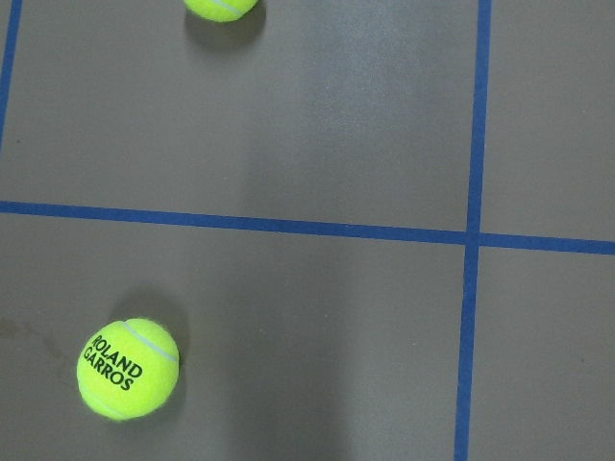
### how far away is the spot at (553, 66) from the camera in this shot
34.4 cm

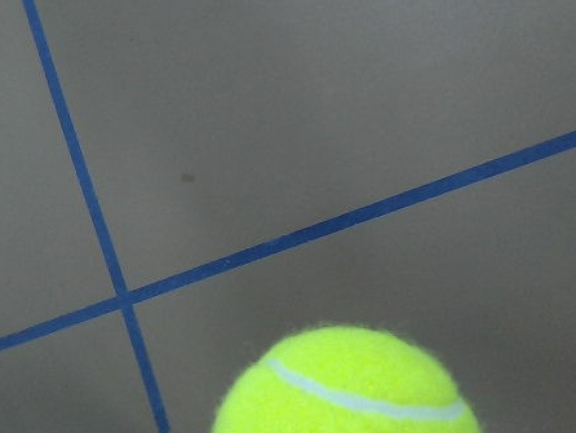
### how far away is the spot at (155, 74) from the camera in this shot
44.9 cm

